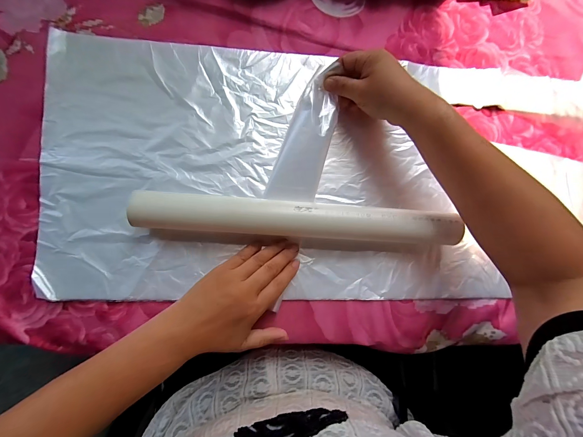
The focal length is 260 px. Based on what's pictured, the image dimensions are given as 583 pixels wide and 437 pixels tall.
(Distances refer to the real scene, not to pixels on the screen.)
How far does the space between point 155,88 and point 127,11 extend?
104mm

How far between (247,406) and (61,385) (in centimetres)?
17.5

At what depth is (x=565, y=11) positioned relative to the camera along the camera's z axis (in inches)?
14.93

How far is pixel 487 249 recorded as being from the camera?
0.835 ft

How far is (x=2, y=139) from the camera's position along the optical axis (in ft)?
0.939

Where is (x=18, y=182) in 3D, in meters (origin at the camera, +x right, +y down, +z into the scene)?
(-0.298, -0.039, 0.287)

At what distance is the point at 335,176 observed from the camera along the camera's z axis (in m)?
0.325

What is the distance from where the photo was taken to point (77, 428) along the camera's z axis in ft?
0.678

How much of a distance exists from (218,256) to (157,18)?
0.983 ft

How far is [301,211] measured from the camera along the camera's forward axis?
0.277 meters

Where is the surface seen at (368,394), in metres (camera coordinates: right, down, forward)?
(0.097, 0.221, 0.329)

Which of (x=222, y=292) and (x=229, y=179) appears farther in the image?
(x=229, y=179)

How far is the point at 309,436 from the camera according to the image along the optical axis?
0.694 ft

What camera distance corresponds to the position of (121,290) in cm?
28.4

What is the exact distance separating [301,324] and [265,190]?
0.163 meters

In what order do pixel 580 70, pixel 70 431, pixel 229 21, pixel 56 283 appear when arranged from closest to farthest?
pixel 70 431 < pixel 56 283 < pixel 229 21 < pixel 580 70

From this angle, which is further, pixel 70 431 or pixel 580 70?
pixel 580 70

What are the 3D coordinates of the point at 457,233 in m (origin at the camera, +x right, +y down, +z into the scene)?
(0.186, 0.017, 0.293)

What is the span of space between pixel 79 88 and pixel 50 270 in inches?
8.07

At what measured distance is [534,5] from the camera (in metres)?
0.375

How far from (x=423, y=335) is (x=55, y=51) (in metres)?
0.544

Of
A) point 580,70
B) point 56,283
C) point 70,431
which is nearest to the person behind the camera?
point 70,431

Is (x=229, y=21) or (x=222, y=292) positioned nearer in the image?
(x=222, y=292)
